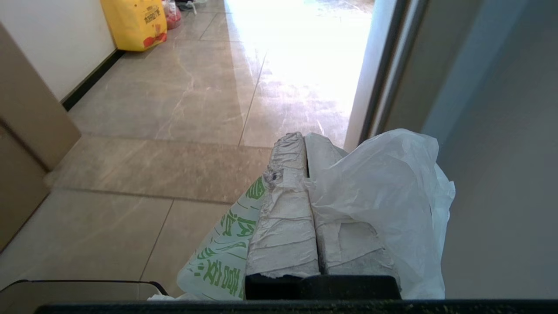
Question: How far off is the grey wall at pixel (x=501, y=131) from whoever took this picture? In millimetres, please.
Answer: 441 mm

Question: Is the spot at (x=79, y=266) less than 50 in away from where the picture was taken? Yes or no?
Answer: yes

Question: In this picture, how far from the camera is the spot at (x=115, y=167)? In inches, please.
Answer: 38.5 in

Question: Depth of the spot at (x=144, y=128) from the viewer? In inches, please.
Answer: 44.0 in

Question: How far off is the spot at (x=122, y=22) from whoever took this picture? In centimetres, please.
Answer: 138.3 cm

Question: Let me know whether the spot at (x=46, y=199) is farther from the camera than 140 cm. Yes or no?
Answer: no

